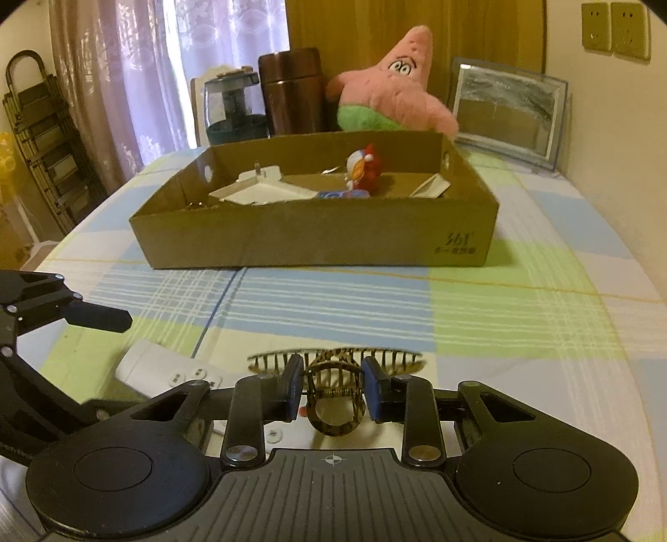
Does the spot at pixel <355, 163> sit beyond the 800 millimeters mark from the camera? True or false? False.
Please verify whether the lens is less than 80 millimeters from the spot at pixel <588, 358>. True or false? False.
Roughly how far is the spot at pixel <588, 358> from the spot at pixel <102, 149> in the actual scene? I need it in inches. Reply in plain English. Between the spot at pixel <588, 358> and the spot at pixel <102, 149>, the distance is 91.6 inches.
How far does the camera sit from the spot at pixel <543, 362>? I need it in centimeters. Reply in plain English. Along the camera's viewing axis, the spot at pixel <543, 362> is 17.8 centimeters out.
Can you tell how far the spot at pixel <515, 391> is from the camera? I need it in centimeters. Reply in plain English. The spot at pixel <515, 391> has a depth from the camera of 16.7 centimeters.
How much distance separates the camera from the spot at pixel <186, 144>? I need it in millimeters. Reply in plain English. Along the camera's viewing axis, the spot at pixel <186, 144> is 1407 millimeters out.
